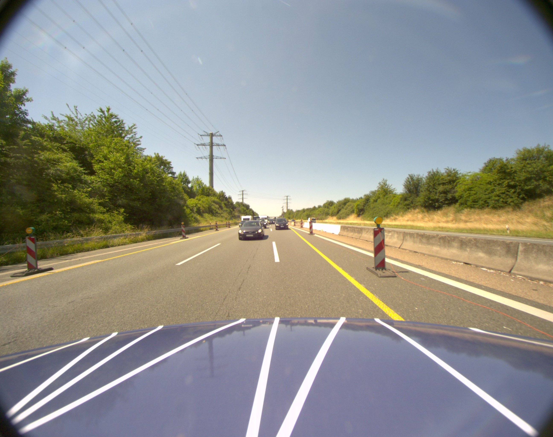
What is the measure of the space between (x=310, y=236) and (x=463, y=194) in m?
30.0

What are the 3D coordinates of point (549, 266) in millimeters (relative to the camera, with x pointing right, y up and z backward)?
(5831, -979, -4168)

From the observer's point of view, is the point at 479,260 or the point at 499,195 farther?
the point at 499,195

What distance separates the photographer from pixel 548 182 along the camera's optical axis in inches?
918

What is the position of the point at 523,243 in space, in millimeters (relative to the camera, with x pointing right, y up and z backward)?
(16318, -1495, -12867)

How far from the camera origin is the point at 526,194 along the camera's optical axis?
944 inches

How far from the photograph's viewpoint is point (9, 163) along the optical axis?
10.7 metres

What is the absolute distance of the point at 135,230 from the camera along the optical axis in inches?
710

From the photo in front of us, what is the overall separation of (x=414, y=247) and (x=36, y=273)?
13.7m

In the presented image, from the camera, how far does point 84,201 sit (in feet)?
46.8

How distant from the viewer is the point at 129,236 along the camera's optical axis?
14985mm

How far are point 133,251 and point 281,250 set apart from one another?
887cm

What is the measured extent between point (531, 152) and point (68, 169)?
48.0 m

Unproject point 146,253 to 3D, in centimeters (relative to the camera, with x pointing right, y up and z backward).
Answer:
(-702, -177, -1038)

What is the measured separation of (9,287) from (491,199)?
42.1 meters

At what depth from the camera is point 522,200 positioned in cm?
2435

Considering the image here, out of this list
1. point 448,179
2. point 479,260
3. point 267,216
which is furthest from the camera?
point 267,216

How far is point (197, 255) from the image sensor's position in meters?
9.36

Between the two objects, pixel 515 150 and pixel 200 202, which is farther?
pixel 200 202

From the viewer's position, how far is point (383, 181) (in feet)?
180

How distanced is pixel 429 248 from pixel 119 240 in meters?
18.2

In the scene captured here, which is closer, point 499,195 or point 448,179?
point 499,195

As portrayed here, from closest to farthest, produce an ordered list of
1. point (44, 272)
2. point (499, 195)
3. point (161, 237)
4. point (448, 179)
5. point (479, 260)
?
point (479, 260), point (44, 272), point (161, 237), point (499, 195), point (448, 179)
